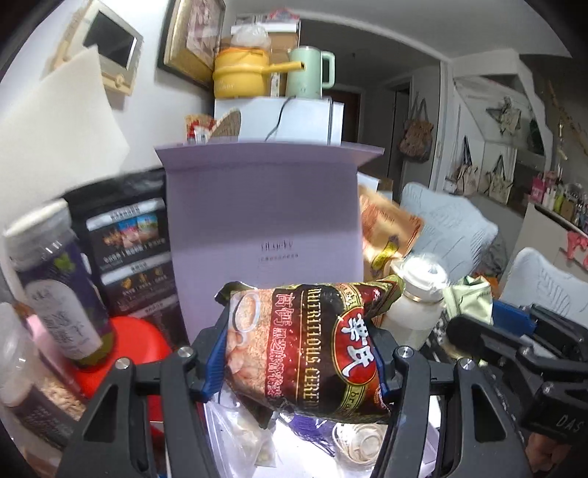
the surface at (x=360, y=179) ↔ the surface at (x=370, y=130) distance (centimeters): 294
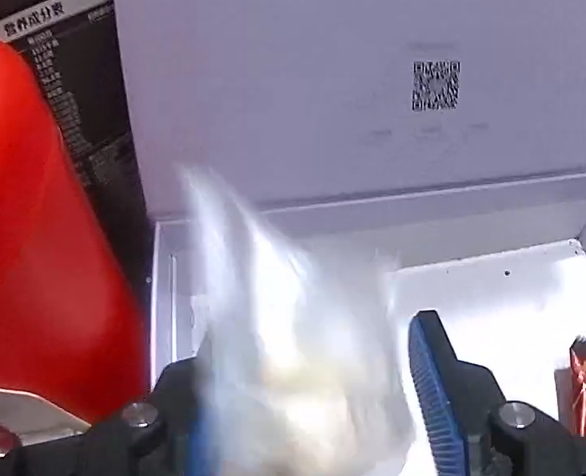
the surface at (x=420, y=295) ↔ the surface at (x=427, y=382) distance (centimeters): 13
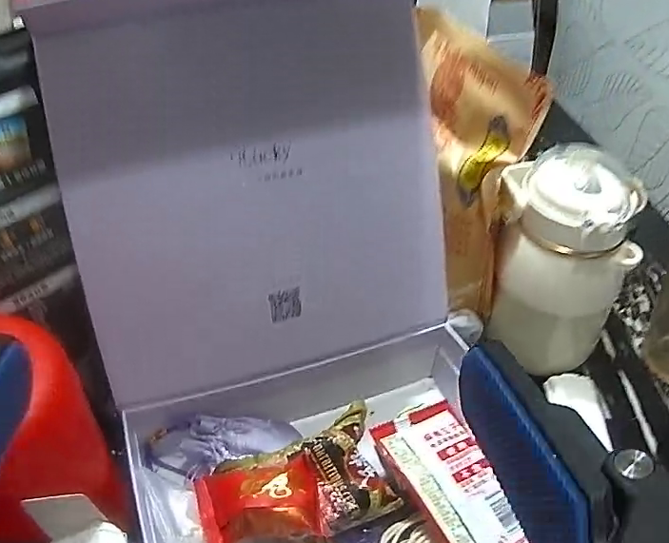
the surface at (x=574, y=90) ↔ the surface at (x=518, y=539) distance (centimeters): 70
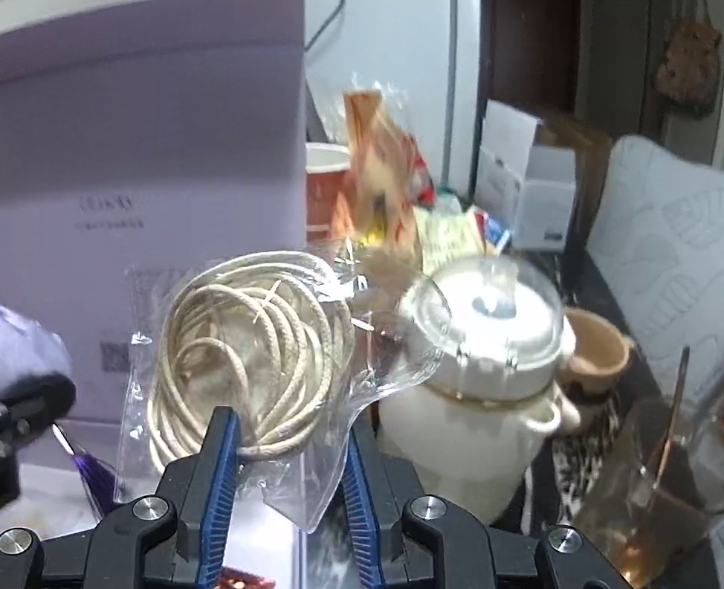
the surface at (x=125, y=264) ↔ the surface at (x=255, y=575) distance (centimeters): 19
